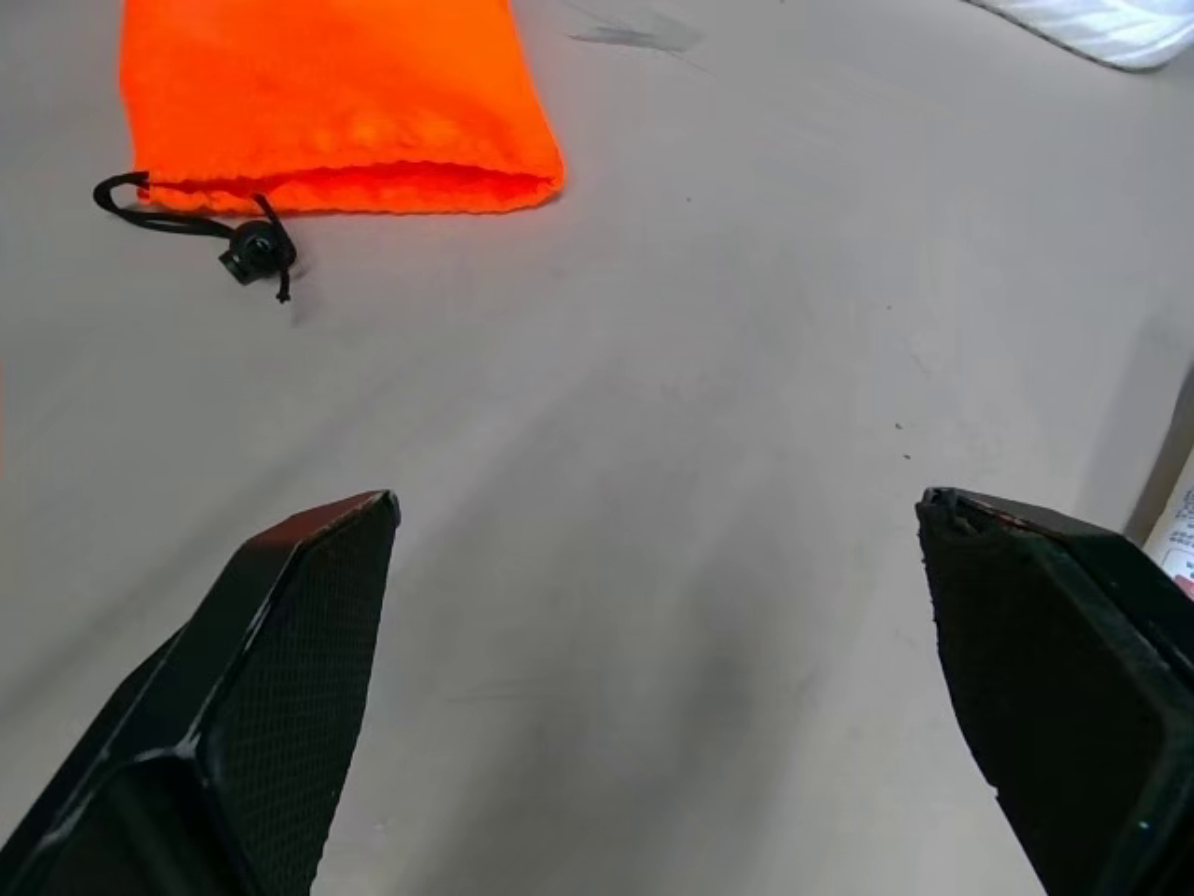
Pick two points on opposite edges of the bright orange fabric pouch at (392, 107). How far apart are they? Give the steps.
True size ~ 14.0 cm
Edge pixels: (127, 107), (540, 107)
Size in pixels = 540 - 127 = 413 px
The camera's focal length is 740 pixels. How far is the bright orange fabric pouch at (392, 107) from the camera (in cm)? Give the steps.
Depth = focal length * true size / size in pixels = 740 * 14.0 / 413 = 25.1 cm
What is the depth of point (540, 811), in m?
0.155
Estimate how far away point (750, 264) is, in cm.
26.8
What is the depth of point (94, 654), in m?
0.157
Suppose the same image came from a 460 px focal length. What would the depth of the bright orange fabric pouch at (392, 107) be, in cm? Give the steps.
Depth = focal length * true size / size in pixels = 460 * 14.0 / 413 = 15.6 cm
